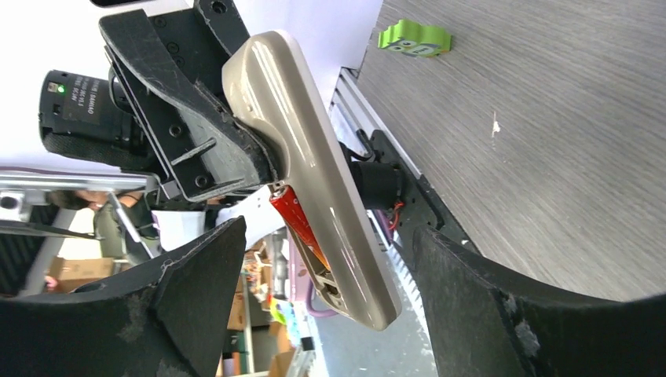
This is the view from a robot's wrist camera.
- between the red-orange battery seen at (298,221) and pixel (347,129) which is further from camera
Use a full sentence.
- Depth comparison of the red-orange battery seen at (298,221) and pixel (347,129): the farther is pixel (347,129).
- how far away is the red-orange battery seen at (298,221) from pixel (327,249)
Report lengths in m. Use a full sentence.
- The 3D distance between pixel (327,249) and the red-orange battery seen at (298,221) comes to 0.016 metres.
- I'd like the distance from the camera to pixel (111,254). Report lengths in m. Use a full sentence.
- From the viewpoint of this photo, pixel (111,254) is 3.895 metres away.
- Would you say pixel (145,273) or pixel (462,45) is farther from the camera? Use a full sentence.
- Between pixel (145,273) and pixel (462,45), the one lying at greater depth is pixel (462,45).
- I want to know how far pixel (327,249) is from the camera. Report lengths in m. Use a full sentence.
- In this image, the depth of pixel (327,249) is roughly 0.137 metres.
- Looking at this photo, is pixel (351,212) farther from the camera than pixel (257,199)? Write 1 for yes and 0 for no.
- 0
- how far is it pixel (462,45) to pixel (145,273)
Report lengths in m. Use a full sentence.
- The vector from pixel (462,45) to pixel (145,273) has a length of 0.370 metres.
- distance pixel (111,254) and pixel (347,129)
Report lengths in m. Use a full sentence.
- The direct distance between pixel (111,254) and pixel (347,129) works out to 4.271 metres.
